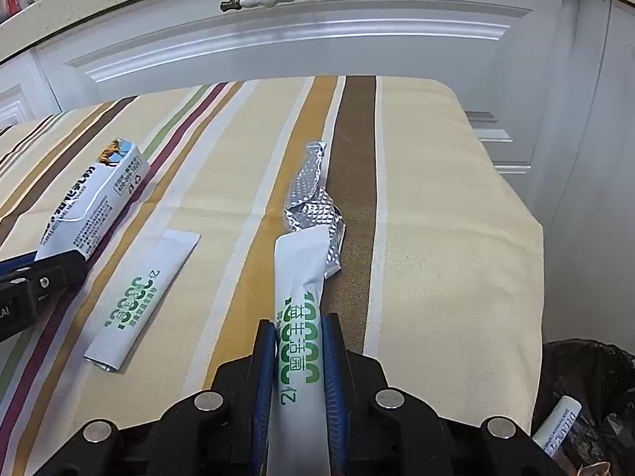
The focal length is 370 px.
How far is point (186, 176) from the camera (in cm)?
24.6
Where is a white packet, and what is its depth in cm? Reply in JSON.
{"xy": [112, 344], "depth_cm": 14.6}
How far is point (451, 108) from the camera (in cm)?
27.1
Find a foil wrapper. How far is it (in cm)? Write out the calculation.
Location: (310, 207)
Edges: (285, 218), (335, 205)
Apparent size = √((335 − 285)² + (218 − 205)²) = 52 px
Real size ≈ 2.6 cm
Depth = focal length × real size / apparent size = 370 × 2.6 / 52 = 18.5 cm
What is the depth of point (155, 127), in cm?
32.1
